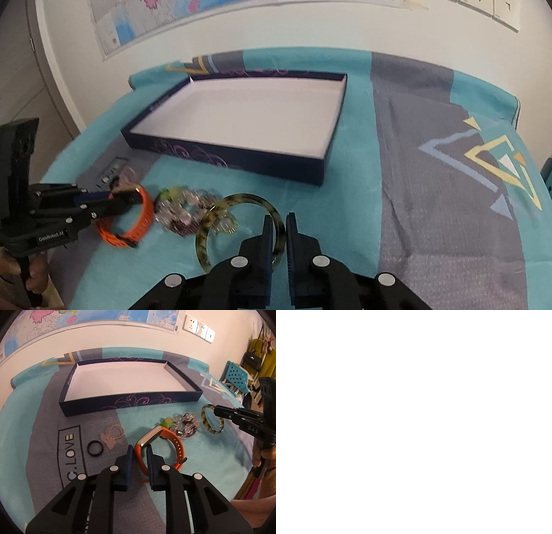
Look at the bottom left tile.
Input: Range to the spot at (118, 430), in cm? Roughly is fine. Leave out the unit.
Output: 15
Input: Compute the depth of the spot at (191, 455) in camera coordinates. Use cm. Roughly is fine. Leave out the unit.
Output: 14
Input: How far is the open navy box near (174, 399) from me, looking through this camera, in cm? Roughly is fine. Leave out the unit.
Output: 20
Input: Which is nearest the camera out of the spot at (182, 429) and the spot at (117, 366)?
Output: spot at (182, 429)
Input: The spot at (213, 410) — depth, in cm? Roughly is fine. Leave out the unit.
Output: 17
